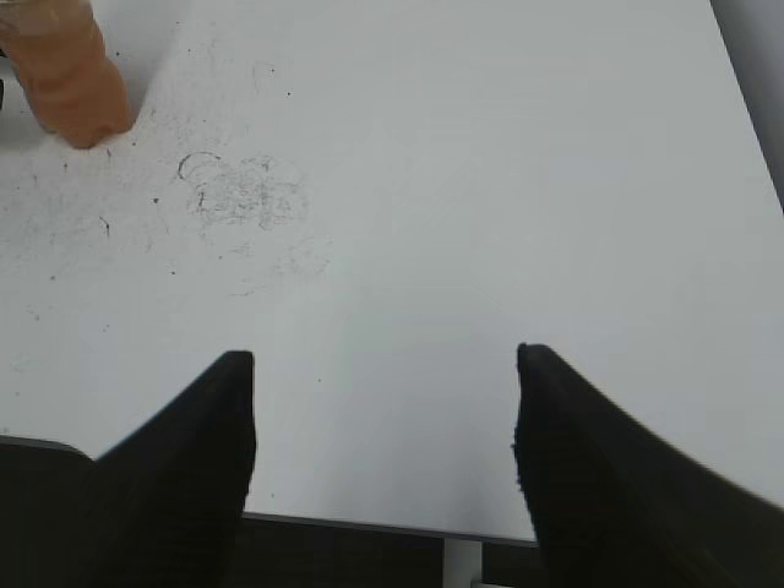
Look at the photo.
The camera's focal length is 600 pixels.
Q1. Which way to the bottle from the tool tip, left or right? Tell me briefly.
A1. Confirmed: left.

Q2. For the hand to aim right at the bottle, up or down according to its camera? Answer in a sentence.
A2. It's up.

Q3. How far forward is the bottle, measured from the fingertips along where the gripper points (mm)? Answer in a sentence.
A3. The bottle is 261 mm ahead.

